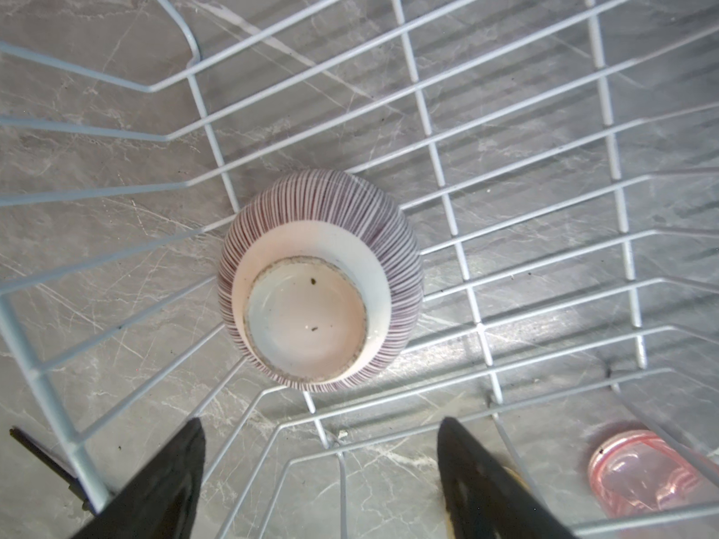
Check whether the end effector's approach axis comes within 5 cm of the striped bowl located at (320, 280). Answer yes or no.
Yes.
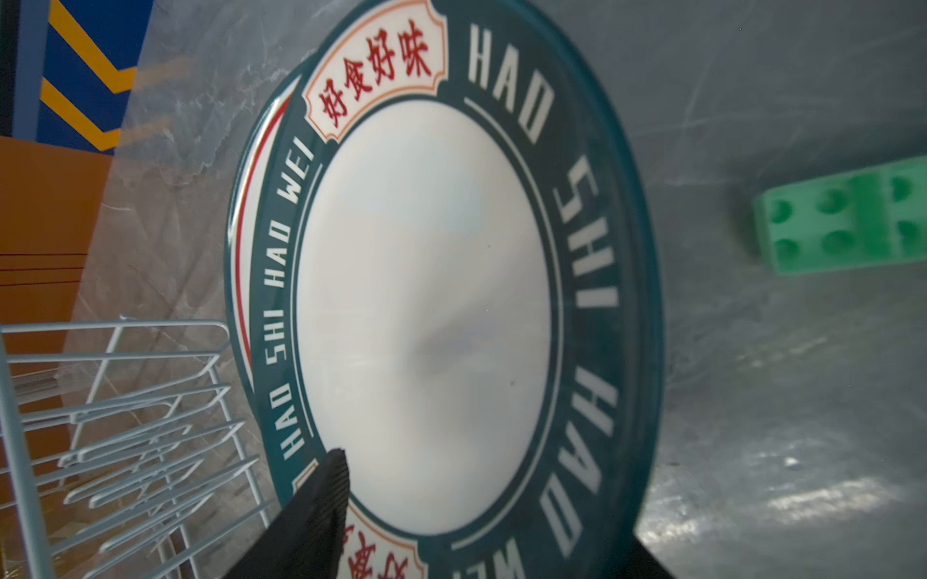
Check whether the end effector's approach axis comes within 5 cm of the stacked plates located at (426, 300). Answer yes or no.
Yes.
